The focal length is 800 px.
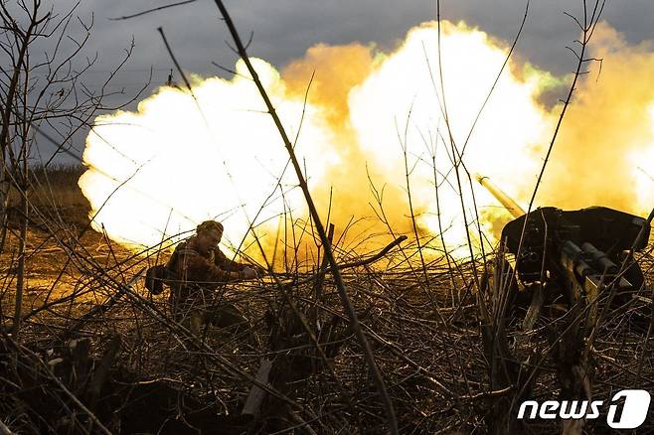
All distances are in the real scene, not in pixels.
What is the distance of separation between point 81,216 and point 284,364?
63.6 feet

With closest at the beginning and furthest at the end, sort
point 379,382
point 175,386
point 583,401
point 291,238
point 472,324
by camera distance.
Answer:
point 379,382 → point 583,401 → point 175,386 → point 472,324 → point 291,238

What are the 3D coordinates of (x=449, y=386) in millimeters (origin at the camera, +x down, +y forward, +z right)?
(898, 4266, 650)

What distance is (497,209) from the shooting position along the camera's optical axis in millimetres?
9953

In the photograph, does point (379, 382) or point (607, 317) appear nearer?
point (379, 382)

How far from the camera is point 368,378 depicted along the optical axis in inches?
171

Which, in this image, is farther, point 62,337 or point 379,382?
point 62,337

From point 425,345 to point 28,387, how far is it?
7.12ft

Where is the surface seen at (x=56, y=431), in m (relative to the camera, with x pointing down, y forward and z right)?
(0.93, 3.50, -1.18)

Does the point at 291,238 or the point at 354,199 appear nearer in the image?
the point at 291,238

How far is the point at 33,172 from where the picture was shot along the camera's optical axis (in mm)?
3945

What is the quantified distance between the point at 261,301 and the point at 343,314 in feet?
3.50

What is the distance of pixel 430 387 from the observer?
4492 mm

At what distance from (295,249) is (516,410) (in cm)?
123

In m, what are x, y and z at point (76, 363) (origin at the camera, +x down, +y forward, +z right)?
(0.67, 3.68, -1.15)

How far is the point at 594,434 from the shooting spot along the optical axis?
4.28m

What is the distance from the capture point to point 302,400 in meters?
4.05

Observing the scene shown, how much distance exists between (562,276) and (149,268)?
358 centimetres

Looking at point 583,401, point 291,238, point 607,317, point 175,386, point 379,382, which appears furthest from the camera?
point 291,238

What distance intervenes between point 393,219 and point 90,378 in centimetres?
1576

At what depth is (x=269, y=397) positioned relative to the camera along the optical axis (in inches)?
144

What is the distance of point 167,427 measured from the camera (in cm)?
386

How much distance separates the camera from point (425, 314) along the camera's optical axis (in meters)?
5.21
